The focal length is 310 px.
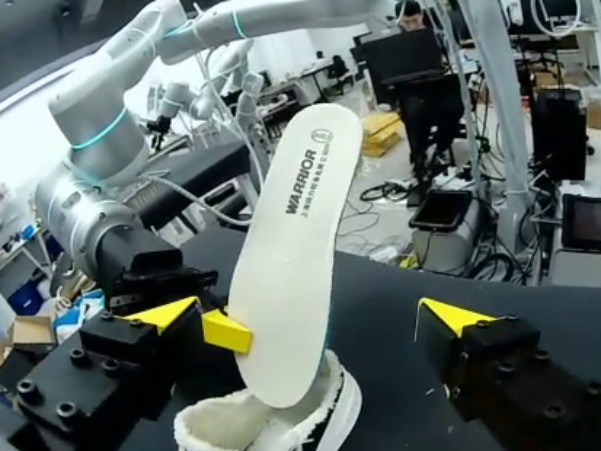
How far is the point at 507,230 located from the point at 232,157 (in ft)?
4.144

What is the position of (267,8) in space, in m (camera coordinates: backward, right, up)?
(-0.466, -0.067, 0.401)

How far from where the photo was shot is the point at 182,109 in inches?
53.18

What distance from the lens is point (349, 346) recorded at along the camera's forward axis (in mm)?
309

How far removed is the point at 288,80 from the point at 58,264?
206.01 inches

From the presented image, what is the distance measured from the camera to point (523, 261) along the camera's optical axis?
3.107ft

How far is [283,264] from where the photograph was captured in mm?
221

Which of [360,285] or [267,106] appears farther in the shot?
[267,106]

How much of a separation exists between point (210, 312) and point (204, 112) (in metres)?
1.345

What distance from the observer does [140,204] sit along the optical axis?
1.185 meters

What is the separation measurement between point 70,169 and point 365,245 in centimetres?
157.2

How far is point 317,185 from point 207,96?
1.342m

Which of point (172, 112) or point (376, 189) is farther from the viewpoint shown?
point (376, 189)

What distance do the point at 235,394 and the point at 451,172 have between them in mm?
1319

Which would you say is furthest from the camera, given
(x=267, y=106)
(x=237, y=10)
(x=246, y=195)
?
(x=267, y=106)

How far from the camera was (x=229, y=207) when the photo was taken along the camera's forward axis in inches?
85.16

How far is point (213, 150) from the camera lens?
1685 mm

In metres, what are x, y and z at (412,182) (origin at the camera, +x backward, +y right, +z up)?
(-2.021, 0.776, 0.289)

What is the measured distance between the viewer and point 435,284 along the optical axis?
0.331 metres

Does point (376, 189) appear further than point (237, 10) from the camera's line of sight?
Yes

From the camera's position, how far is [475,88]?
3.697ft

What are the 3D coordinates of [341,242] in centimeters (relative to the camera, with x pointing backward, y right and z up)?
(-184.7, 24.5, -10.2)

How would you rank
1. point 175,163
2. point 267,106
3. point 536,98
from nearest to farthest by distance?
point 536,98 → point 175,163 → point 267,106
